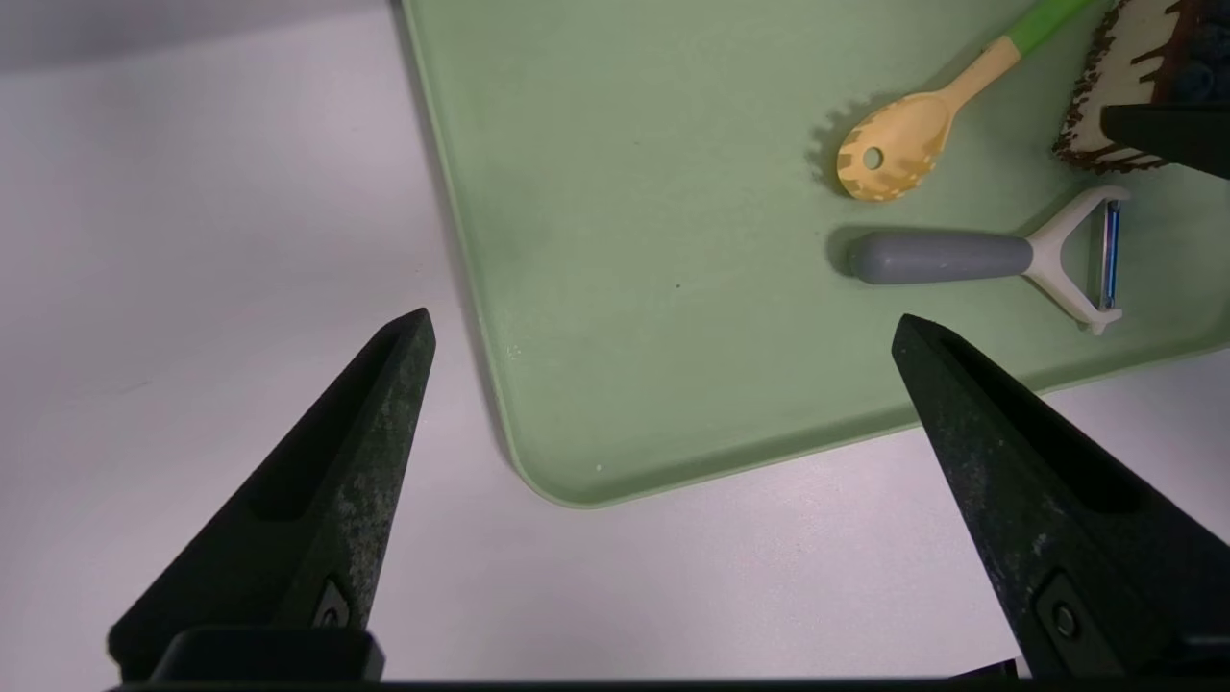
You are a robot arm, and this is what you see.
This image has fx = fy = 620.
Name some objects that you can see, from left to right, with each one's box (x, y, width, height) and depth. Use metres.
green tray: [408, 0, 822, 507]; 0.275 m
yellow pasta spoon: [837, 0, 255, 202]; 0.278 m
gray vegetable peeler: [849, 186, 281, 149]; 0.268 m

